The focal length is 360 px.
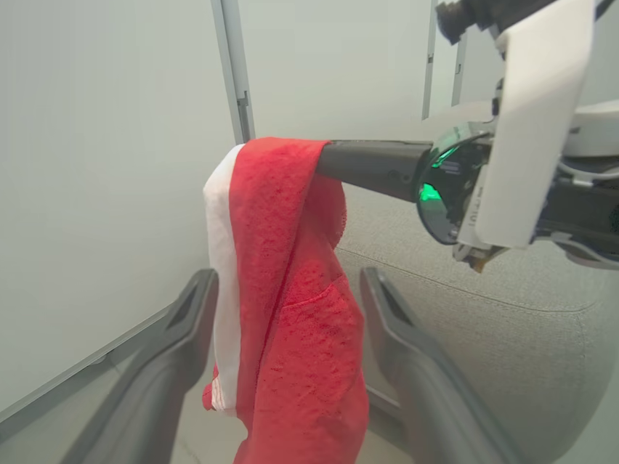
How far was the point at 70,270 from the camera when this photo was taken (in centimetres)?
64.2

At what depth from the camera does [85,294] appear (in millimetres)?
673

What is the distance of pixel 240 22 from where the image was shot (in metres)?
0.813

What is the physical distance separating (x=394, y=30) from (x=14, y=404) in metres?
1.501

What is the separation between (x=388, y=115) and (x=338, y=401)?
1395 mm

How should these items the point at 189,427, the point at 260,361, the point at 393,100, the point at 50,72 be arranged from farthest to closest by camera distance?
the point at 393,100
the point at 189,427
the point at 50,72
the point at 260,361

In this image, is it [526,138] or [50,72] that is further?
[50,72]

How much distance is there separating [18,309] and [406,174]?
28.09 inches

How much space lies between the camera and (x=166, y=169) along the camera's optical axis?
757mm

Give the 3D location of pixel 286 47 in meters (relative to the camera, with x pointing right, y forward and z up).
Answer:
(-0.059, 0.931, 0.473)

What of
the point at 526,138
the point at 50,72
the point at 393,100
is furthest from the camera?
the point at 393,100

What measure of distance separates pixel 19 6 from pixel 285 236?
62.3 cm

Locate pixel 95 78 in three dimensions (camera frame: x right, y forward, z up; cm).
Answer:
(-37.1, 60.8, 26.8)

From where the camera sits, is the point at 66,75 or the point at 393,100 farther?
the point at 393,100

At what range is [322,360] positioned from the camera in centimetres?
17.0

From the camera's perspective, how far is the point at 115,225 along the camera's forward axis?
69.2 centimetres

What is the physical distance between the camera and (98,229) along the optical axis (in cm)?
66.8

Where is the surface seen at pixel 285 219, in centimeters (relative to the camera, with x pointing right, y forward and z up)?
(-1.2, 17.9, 0.6)

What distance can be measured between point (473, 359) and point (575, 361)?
0.318 feet

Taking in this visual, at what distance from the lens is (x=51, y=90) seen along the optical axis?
0.559 meters

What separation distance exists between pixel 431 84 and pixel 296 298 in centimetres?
164.7

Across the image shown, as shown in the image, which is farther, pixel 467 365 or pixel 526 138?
pixel 467 365

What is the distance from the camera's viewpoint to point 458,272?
0.429m
